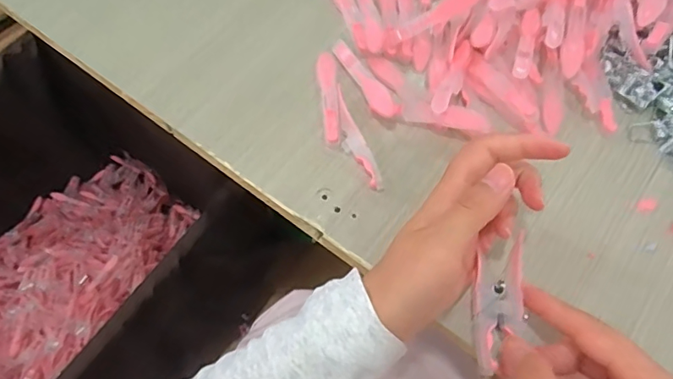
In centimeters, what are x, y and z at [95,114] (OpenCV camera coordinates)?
(-46.5, -14.5, 99.1)

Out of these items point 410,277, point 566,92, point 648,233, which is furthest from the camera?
point 566,92

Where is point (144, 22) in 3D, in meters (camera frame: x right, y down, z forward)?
(-0.143, -0.125, 0.384)

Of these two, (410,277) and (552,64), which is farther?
(552,64)

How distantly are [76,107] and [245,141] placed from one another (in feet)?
2.451

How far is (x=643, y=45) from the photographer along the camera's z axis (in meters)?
0.344

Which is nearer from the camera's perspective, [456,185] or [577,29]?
[456,185]

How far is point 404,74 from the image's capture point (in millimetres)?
364

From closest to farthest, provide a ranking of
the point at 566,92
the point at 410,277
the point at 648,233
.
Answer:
the point at 410,277 → the point at 648,233 → the point at 566,92

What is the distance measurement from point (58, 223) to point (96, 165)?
0.461 feet

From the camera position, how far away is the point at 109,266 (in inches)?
34.32

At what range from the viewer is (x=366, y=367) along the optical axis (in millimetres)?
252

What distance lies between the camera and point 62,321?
2.673 ft

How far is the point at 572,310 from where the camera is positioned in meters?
0.253

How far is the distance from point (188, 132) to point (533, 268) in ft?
0.774

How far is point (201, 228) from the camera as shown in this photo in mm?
676

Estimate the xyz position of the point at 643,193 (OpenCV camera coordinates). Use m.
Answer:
(0.197, 0.002, 0.328)

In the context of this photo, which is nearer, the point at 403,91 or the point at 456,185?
the point at 456,185

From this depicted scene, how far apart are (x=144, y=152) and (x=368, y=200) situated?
0.906 metres

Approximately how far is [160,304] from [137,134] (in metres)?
0.552

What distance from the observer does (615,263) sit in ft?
1.011

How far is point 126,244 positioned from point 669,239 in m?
0.851

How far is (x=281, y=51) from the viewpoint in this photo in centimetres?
37.5
